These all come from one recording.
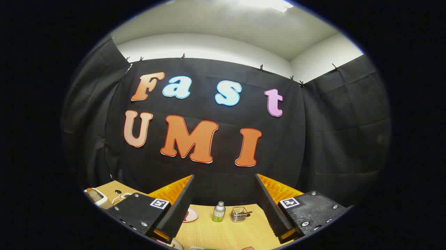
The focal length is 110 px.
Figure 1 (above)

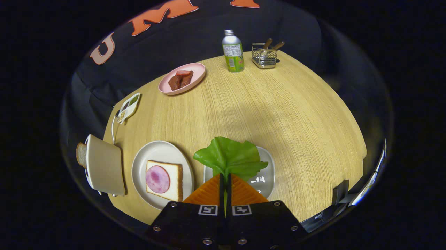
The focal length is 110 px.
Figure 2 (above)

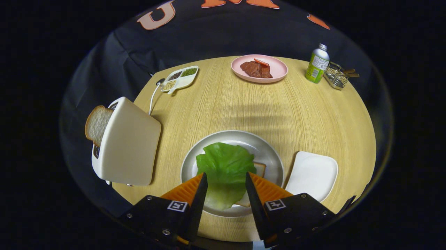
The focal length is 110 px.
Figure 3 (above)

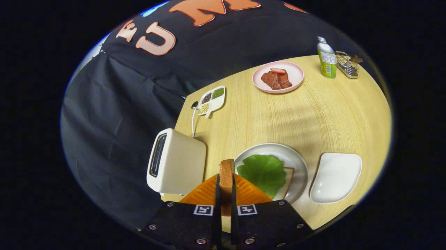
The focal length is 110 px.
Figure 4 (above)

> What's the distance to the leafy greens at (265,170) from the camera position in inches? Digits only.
9.3
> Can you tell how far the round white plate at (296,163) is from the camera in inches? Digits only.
8.3
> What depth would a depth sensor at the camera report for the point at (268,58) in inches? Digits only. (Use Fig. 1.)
44.4
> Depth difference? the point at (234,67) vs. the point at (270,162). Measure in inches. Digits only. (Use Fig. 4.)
12.7
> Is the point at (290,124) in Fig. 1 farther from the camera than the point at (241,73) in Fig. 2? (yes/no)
Yes
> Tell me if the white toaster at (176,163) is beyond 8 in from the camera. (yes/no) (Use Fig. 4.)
Yes
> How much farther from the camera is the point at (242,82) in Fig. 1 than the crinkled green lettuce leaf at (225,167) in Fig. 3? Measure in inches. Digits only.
26.2
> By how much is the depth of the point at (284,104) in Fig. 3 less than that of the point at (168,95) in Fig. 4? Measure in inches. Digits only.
23.0
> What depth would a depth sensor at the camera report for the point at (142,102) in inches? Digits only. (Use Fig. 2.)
16.0
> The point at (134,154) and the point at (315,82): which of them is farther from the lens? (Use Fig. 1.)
point at (315,82)
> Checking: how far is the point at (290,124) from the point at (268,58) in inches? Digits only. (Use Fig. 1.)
41.1
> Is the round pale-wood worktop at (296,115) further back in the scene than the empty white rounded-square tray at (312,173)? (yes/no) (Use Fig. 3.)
Yes
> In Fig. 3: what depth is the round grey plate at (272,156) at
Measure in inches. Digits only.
8.1
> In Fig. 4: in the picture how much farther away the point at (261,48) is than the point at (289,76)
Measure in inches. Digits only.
2.2
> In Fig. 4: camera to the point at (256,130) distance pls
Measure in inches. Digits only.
13.0
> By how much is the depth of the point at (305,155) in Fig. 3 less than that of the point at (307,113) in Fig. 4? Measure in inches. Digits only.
2.2
